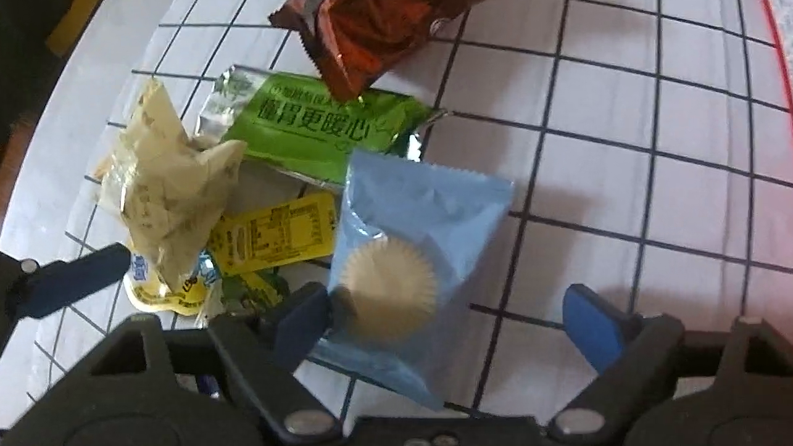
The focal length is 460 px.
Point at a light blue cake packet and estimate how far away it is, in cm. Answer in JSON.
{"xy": [448, 212], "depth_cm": 14.1}
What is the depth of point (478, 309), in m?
0.166
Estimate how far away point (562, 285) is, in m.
0.164
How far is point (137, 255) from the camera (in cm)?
18.7
